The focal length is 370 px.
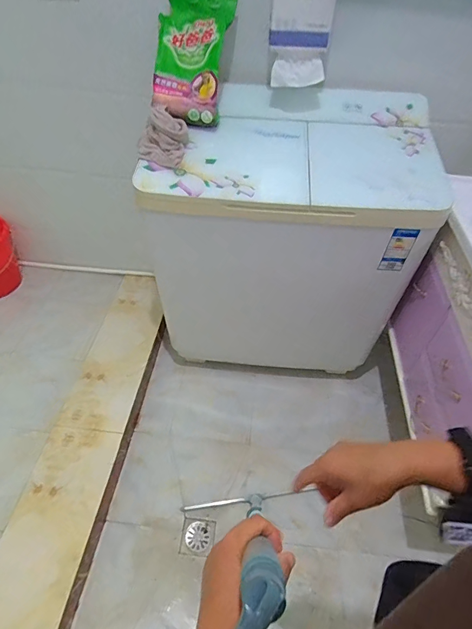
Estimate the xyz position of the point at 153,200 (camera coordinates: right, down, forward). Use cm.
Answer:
(-20.5, -28.5, 93.5)

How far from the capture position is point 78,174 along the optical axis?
65.64 inches

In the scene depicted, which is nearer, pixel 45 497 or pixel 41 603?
pixel 41 603

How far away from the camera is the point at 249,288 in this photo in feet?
4.013

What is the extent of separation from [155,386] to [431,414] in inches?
38.39

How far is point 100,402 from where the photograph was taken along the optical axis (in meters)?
1.399

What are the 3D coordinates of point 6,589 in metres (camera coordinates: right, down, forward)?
(-0.585, 0.701, 0.951)

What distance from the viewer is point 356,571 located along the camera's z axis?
3.569ft

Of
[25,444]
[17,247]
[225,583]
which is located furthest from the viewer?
[17,247]

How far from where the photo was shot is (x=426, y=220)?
34.63 inches

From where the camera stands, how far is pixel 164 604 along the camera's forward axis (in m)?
1.039

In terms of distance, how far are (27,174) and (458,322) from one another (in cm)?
179.1

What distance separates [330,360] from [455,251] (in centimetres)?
62.7

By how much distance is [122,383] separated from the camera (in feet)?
4.682

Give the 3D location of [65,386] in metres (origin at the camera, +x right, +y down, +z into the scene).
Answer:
(-0.634, 0.267, 1.392)

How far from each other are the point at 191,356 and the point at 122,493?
1.762 ft

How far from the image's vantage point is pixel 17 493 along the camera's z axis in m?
1.157

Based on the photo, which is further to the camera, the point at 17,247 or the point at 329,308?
the point at 17,247

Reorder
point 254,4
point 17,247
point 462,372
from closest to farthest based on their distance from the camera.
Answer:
point 462,372
point 254,4
point 17,247

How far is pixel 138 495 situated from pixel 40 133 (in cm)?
145.4

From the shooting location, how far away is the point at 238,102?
44.28 inches

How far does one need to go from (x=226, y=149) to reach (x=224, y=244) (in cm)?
30.8
